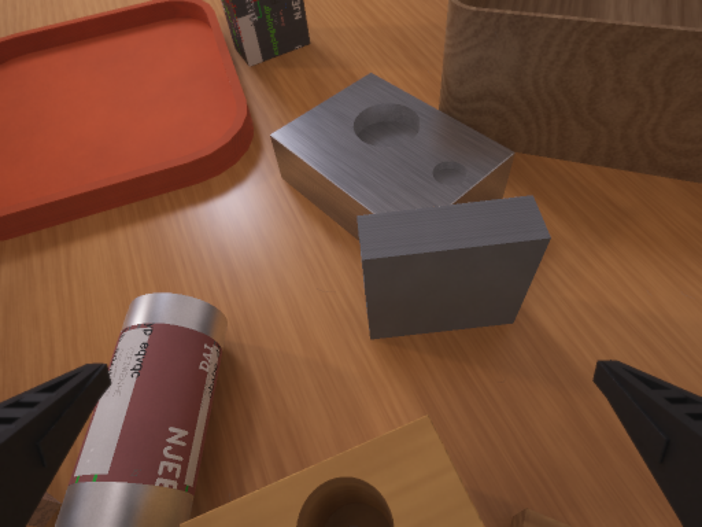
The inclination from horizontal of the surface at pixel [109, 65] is 0 degrees.
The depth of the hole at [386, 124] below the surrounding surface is 1.3 cm.
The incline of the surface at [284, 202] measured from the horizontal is 0 degrees.
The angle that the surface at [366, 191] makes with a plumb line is 90 degrees.
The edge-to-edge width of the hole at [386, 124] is 4.0 cm.
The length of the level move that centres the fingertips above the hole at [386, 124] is 19.2 cm.
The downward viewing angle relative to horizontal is 55 degrees.
